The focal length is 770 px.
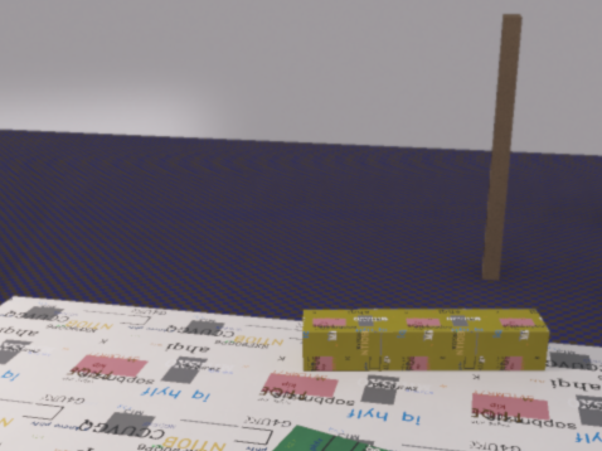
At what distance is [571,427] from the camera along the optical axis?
54.8 centimetres

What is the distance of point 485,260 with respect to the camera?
9.271 feet

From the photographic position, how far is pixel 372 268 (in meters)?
2.974

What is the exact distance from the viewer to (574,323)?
249.1 centimetres

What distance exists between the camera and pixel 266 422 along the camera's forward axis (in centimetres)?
56.2

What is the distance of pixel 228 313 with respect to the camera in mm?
2604

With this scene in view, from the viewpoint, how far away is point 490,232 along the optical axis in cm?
278.9

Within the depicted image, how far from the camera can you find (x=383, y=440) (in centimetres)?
53.7
